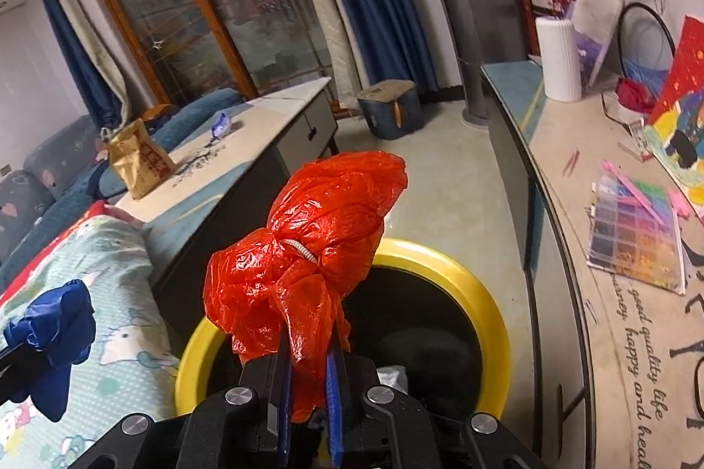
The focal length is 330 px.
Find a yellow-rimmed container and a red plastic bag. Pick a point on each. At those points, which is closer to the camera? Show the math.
Yellow-rimmed container: at (413, 286), depth ≈ 30.3 cm
Red plastic bag: at (263, 283), depth ≈ 12.2 cm
Comparison: 12.2 < 30.3
Answer: red plastic bag
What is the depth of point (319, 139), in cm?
135.5
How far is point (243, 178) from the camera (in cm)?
86.5
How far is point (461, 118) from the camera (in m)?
1.501
